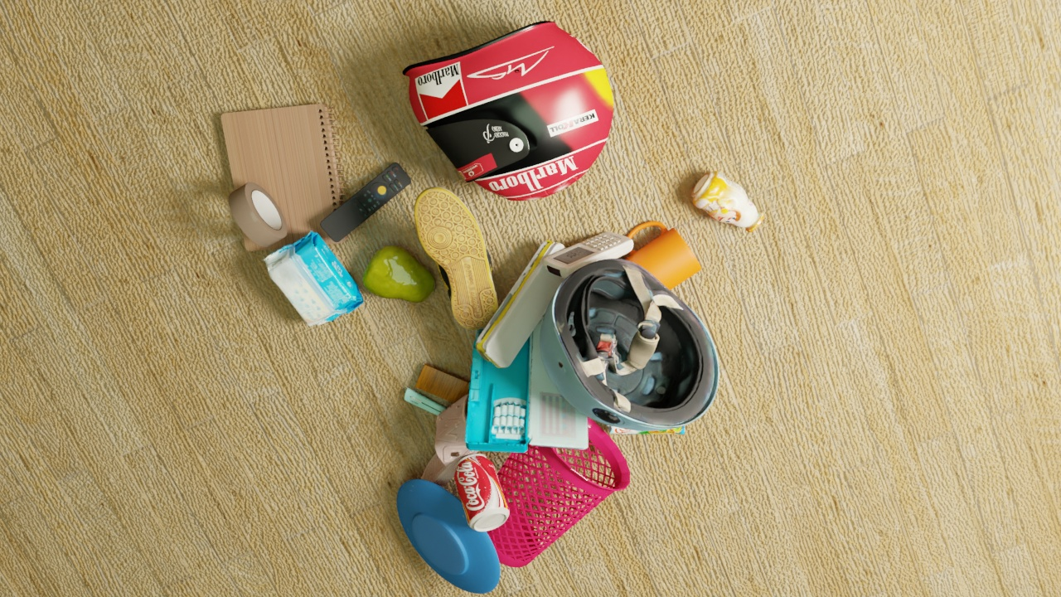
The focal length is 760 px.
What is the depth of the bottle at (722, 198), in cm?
114.7
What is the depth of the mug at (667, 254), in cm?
116.7
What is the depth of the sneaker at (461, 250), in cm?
112.4
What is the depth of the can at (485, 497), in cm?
115.8
